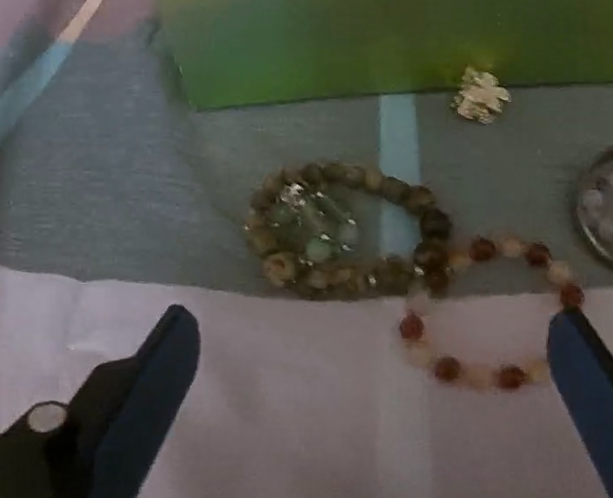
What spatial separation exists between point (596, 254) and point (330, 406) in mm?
105

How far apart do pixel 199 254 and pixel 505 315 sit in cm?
10.8

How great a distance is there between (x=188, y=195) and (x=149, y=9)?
0.504 ft

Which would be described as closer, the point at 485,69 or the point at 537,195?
the point at 537,195

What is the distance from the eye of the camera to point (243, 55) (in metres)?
0.206

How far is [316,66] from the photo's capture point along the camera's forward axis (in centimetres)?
21.1

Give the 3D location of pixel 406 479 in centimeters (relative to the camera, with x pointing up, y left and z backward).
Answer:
(-6.7, -2.6, -14.1)

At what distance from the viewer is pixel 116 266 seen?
0.194 metres

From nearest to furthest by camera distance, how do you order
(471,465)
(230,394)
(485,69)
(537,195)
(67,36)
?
(471,465) < (230,394) < (537,195) < (485,69) < (67,36)

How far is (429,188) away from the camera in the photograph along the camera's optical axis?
0.640 feet

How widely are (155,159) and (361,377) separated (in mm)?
126

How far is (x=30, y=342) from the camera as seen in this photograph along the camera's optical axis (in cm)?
18.1

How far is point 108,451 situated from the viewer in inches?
3.00

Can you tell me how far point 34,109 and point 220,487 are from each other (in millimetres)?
213

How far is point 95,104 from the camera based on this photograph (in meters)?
0.247

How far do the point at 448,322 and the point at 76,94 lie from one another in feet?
0.702

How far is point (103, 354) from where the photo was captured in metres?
0.175

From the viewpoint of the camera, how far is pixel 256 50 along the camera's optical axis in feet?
0.672

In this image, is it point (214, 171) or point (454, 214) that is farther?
point (214, 171)

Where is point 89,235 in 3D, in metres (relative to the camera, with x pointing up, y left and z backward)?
(0.003, 0.088, -0.204)

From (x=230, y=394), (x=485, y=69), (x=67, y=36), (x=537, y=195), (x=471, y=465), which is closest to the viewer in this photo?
(x=471, y=465)

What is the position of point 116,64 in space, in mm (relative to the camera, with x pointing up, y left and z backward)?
(95, 104, -262)

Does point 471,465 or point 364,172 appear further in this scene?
point 364,172
